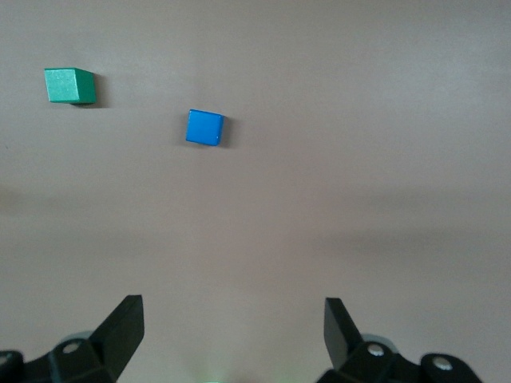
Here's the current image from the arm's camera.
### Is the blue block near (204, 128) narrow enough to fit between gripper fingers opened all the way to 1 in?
nope

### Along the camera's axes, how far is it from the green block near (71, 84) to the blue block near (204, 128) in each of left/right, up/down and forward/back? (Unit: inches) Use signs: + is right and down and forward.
(7.9, 2.5, 0.5)

